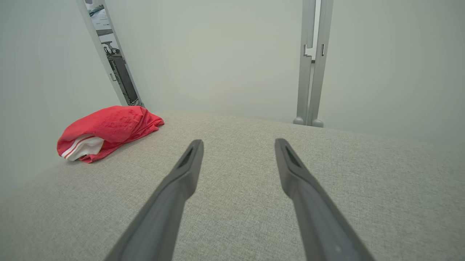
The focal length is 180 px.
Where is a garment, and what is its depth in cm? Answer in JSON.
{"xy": [105, 131], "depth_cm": 36.3}
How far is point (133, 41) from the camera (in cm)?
91.9
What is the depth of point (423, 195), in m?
0.21
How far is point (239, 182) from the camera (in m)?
0.27
